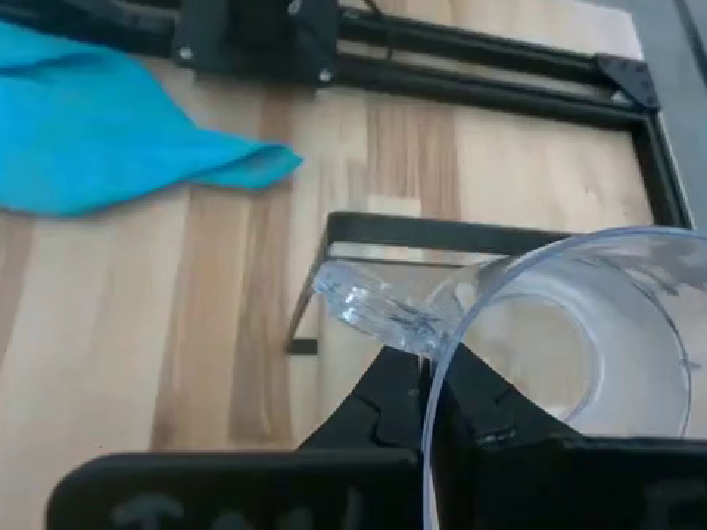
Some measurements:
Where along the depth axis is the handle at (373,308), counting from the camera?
Somewhere near 104 mm.
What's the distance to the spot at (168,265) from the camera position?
323 mm from the camera.
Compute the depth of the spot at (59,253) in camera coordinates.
Looks like 312 mm.
